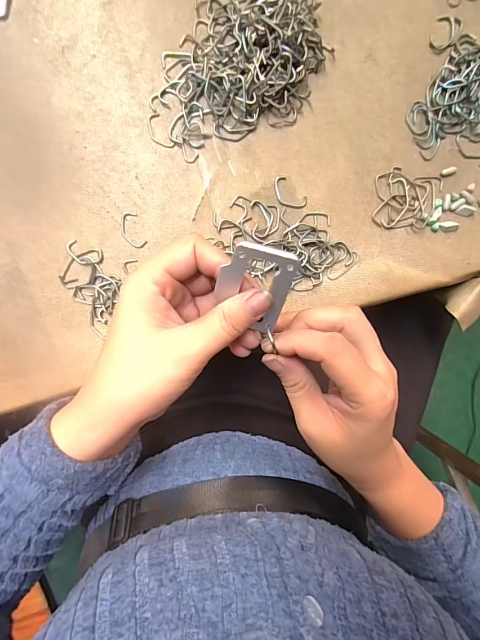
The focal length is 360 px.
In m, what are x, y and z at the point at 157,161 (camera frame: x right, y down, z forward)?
(-0.071, -0.135, 0.309)

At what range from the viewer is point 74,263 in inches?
12.24

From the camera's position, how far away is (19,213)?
30.4cm

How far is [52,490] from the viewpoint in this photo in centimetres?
20.0

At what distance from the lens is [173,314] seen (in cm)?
19.4

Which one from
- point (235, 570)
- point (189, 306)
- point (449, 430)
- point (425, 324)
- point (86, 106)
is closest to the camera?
point (235, 570)

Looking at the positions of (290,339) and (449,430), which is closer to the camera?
(290,339)

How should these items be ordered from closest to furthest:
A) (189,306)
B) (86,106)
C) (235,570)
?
(235,570), (189,306), (86,106)

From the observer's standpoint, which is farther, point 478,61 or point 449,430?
point 449,430

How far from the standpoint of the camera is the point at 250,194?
1.030 feet

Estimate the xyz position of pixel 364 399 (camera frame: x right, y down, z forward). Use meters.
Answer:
(0.067, 0.043, 0.196)

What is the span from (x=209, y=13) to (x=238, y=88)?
2.66 inches

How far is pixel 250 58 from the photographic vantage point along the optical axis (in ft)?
0.957

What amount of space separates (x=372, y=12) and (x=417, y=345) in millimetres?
333

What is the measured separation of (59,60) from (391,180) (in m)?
0.299

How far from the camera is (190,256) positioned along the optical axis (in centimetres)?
19.3

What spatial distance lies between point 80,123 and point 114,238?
0.098 m

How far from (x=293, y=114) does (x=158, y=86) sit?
4.58 inches

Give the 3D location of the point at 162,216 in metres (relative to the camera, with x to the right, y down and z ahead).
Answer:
(-0.067, -0.090, 0.313)

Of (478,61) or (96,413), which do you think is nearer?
(96,413)

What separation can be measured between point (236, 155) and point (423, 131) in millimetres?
166

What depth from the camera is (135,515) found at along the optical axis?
277mm

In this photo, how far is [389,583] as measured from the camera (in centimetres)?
17.8
